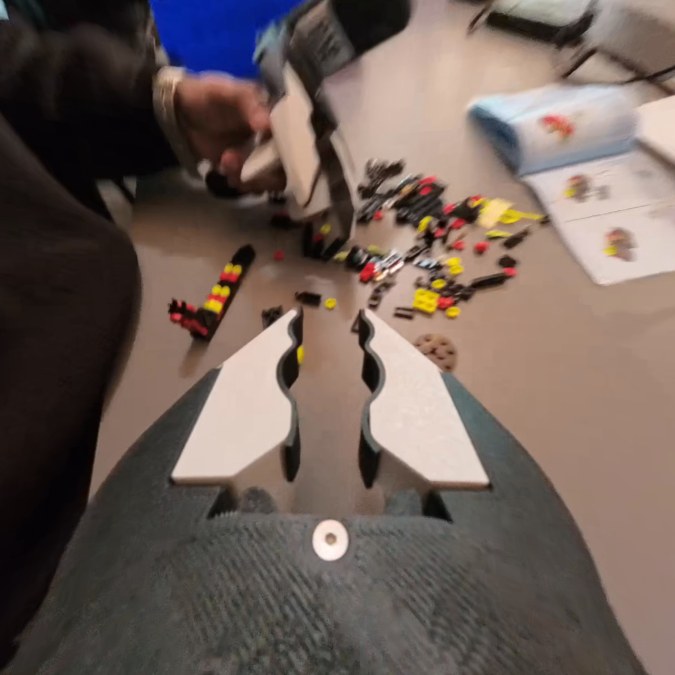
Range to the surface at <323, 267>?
~261 mm

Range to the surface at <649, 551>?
~148 mm

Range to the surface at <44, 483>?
~190 mm

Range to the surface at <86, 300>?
~226 mm

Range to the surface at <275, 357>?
~98 mm

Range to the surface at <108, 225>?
~265 mm

